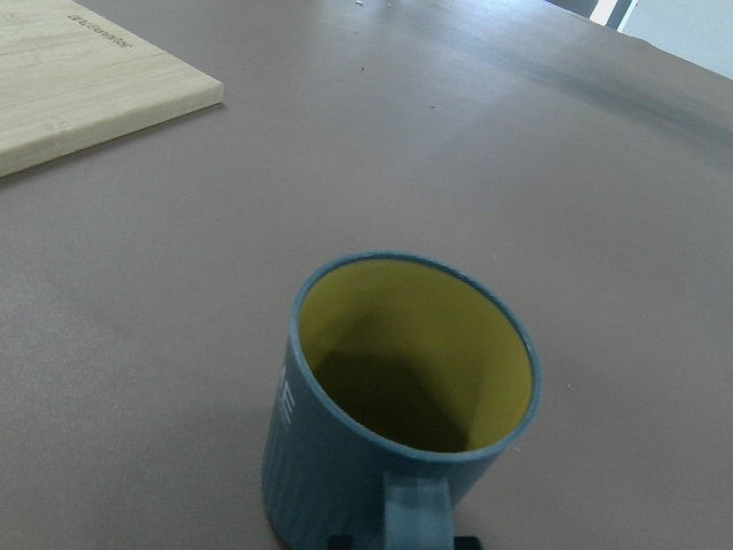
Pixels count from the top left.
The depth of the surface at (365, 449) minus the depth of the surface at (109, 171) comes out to -20.2 centimeters.
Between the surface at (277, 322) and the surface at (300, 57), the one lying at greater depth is the surface at (300, 57).
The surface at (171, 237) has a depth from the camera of 31.0 centimeters.
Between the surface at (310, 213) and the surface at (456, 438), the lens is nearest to the surface at (456, 438).
